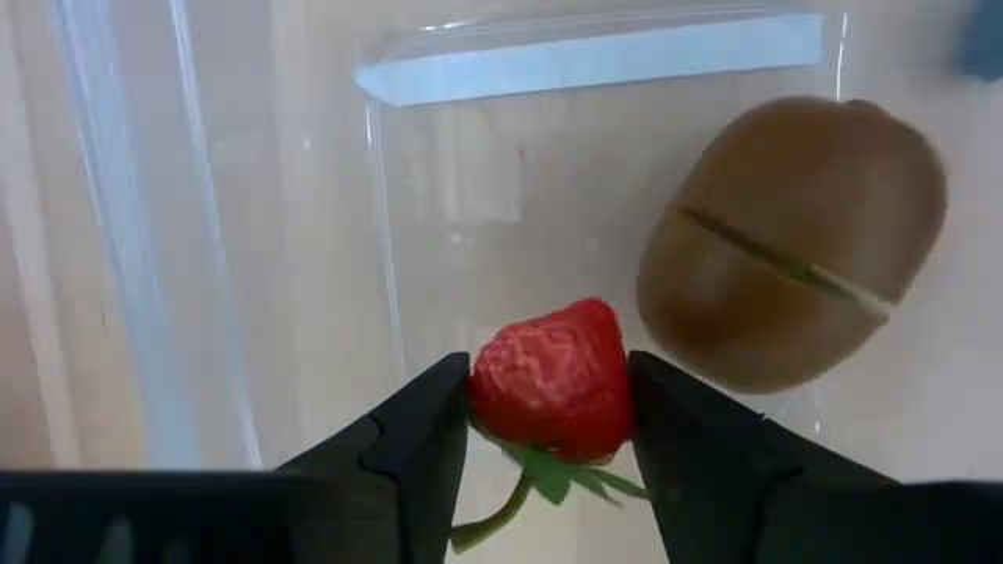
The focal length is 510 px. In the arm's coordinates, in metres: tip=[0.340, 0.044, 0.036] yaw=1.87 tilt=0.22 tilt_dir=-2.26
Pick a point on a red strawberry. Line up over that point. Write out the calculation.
Red strawberry: pixel (552, 381)
Where the gripper would land: (553, 375)
Offset right in the picture: about 0.001 m
Offset up in the picture: about 0.005 m
Picture right, in the arm's axes = (cos(yaw), sin(yaw)) = (cos(1.87), sin(1.87)) = (-0.295, 0.956)
Picture up, in the arm's axes = (-sin(yaw), cos(yaw)) = (-0.956, -0.295)
Move = offset right * picture right + offset up * picture up = 0.001 * (-0.295, 0.956) + 0.005 * (-0.956, -0.295) = (-0.005, -0.001) m
Goal = tip + move = (0.340, 0.044) + (-0.005, -0.001) = (0.335, 0.043) m
Distance to move = sqrt((-0.005)^2 + (-0.001)^2) = 0.005 m
Already lined up (within 0.02 m)? 0.005 < 0.02, so yes
